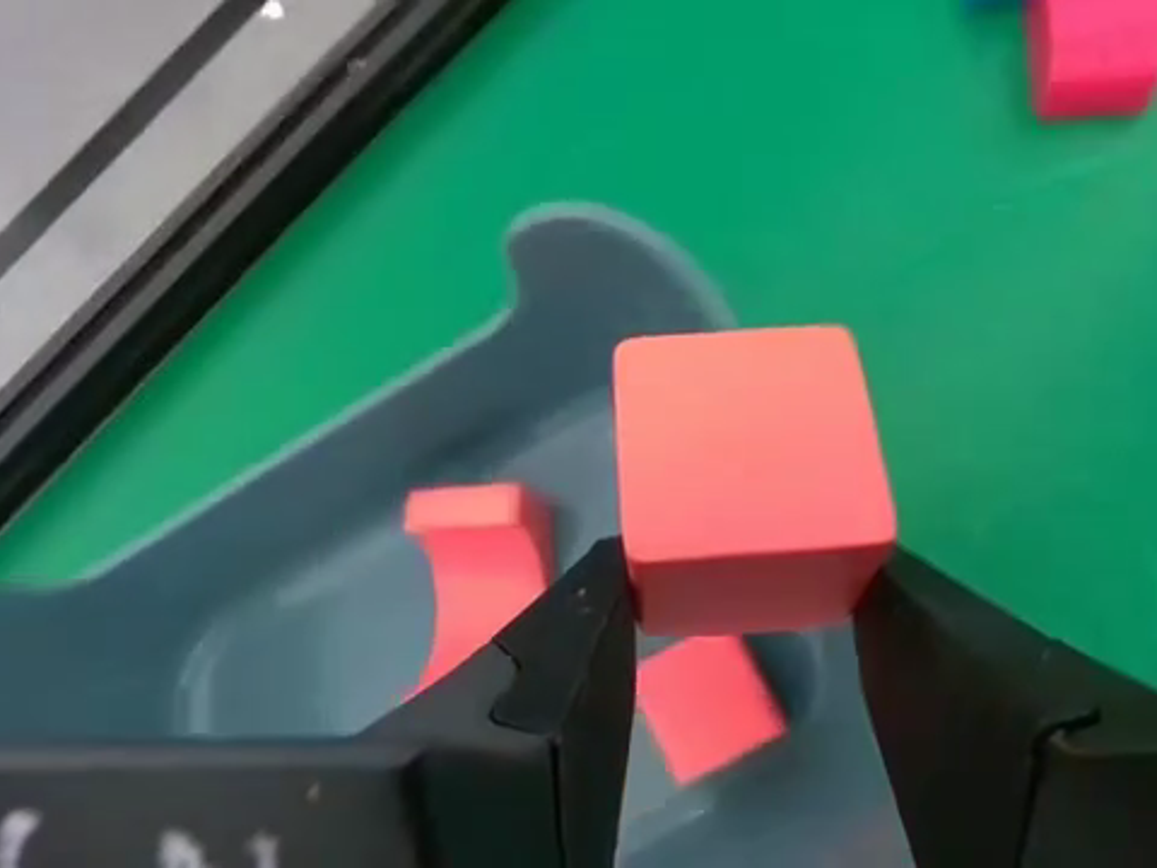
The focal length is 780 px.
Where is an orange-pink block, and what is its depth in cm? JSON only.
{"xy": [480, 526], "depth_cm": 19.2}
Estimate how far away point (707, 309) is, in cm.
14.0
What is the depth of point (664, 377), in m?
0.09
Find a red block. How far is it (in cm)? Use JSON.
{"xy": [753, 485], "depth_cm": 8.1}
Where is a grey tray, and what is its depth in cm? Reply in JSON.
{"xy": [244, 635], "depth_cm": 21.2}
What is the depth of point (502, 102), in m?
0.25
